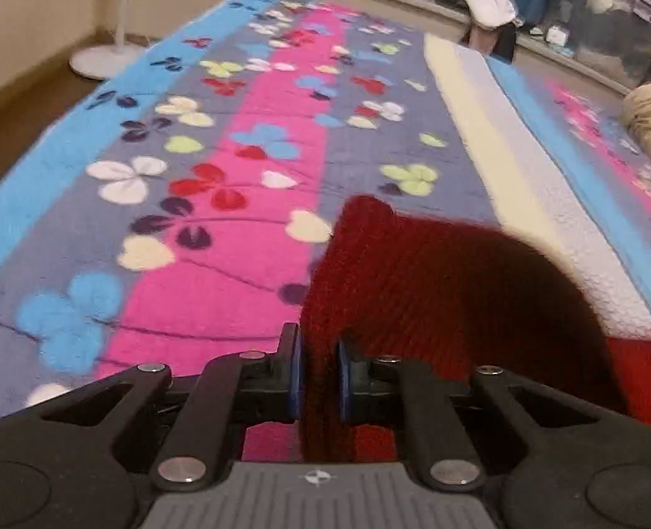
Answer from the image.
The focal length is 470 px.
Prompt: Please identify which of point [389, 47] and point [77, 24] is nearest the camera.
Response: point [389, 47]

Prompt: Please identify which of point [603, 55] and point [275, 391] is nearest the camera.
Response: point [275, 391]

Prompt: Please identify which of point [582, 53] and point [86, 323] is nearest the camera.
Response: point [86, 323]

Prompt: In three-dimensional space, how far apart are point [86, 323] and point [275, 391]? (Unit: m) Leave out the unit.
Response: 0.200

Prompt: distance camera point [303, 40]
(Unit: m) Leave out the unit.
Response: 0.842

